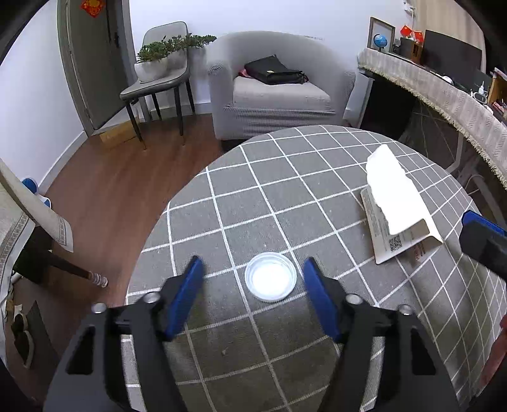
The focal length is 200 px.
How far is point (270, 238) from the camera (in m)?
0.138
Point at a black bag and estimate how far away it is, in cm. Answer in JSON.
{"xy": [274, 70], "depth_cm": 88.0}
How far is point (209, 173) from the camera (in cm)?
17.9
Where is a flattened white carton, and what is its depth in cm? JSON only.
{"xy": [396, 209], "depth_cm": 9.5}
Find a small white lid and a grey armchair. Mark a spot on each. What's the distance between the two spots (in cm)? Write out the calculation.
Small white lid: pixel (271, 280), depth ≈ 11.4 cm
Grey armchair: pixel (272, 92), depth ≈ 78.3 cm
Gap across the image ≈ 59.5 cm
Depth gap = 78.3 - 11.4 = 66.9 cm
Distance = √(gap across the image² + depth gap²) = √(59.5² + 66.9²) = 89.5 cm
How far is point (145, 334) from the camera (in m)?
0.050
